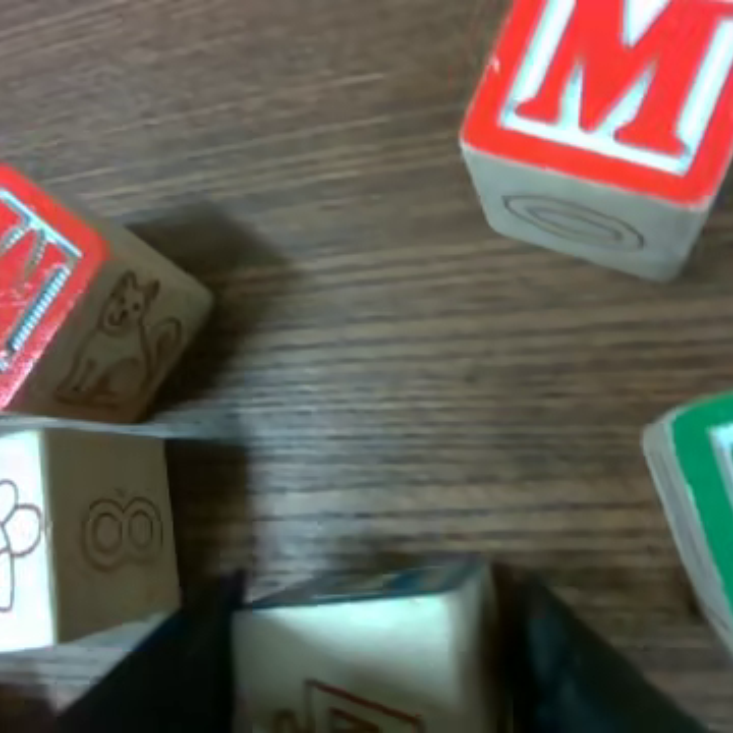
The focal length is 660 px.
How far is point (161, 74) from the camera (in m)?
0.136
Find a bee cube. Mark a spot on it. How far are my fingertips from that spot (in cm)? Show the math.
Where the fingertips would meet: pixel (375, 607), depth ≈ 9.5 cm
Bee cube: pixel (27, 540), depth ≈ 9.1 cm
Forward = object depth − fingertip depth = 9.1 − 9.5 = -0.4 cm
Right of the fingertips ≈ -4.8 cm
Down from the fingertips ≈ -1.0 cm
Distance = √(forward² + right² + down²) = √((-0.4)² + (-4.8)² + (-1.0)²) = 4.9 cm
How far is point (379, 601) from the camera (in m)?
0.076
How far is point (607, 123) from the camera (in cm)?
7.5
